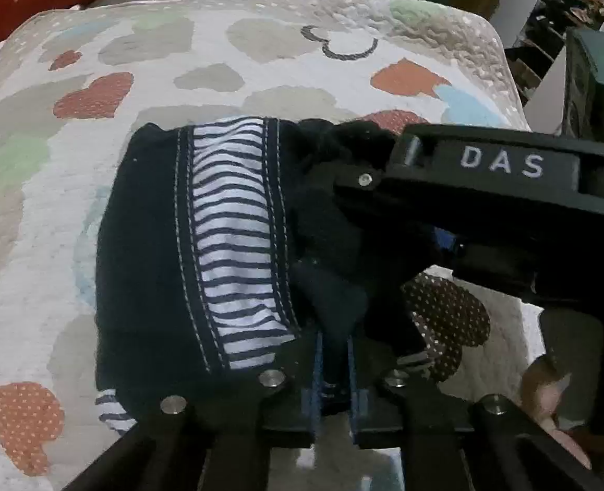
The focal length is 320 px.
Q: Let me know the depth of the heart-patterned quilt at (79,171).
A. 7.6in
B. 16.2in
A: A
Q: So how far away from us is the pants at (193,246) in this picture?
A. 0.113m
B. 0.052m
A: A
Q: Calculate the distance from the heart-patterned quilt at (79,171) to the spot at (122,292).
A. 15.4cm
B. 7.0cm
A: A
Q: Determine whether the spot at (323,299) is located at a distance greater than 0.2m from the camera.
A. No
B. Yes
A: A
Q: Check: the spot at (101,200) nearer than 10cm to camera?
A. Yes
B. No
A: B
